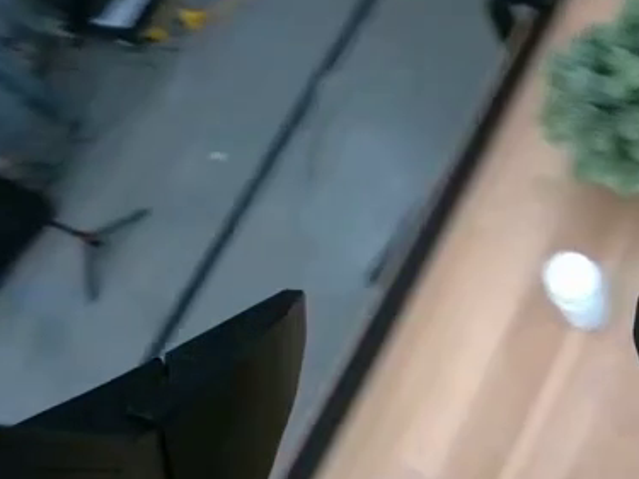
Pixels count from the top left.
(1) Please tell me the depth of pixel (x=263, y=288) as seen from the camera.
Options: 1.3ft | 2.8ft | 12.9ft | 6.0ft
Solution: 6.0ft
(2) Which lies at the greater depth: pixel (x=11, y=4) or pixel (x=50, y=249)?
Options: pixel (x=11, y=4) | pixel (x=50, y=249)
Solution: pixel (x=11, y=4)
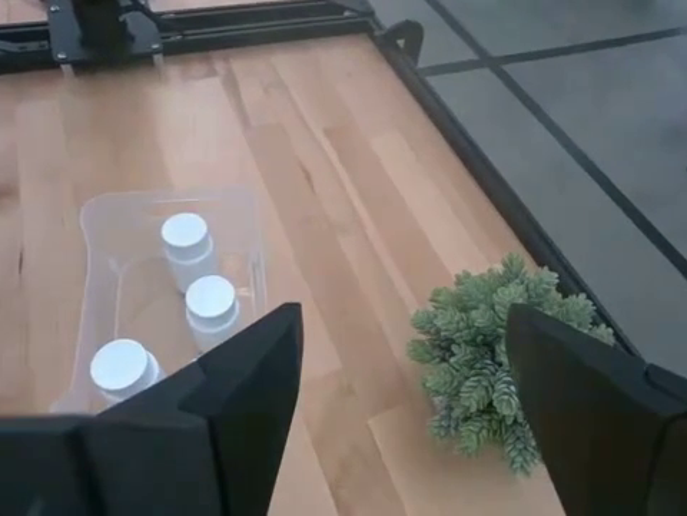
(3) Please tell me the depth of pixel (x=604, y=493) as seen from the camera. Give it in feet.
Solution: 0.2ft
(4) Which lies at the greater depth: pixel (x=388, y=490) or pixel (x=6, y=131)?
Options: pixel (x=388, y=490) | pixel (x=6, y=131)
Solution: pixel (x=6, y=131)
